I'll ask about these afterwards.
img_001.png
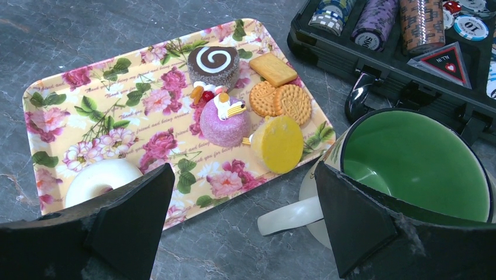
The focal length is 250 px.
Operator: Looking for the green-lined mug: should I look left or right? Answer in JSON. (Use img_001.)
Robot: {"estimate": "right"}
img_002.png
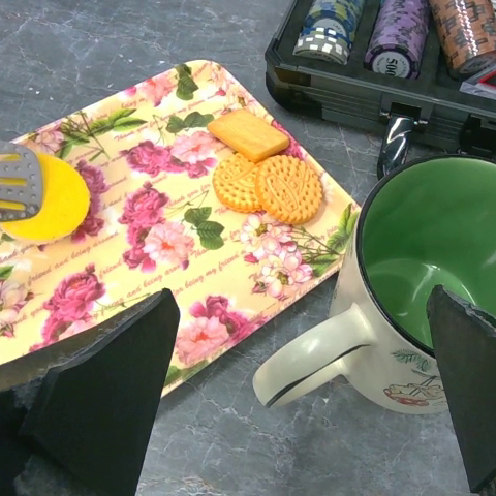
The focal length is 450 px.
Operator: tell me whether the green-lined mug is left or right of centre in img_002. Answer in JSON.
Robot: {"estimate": "right"}
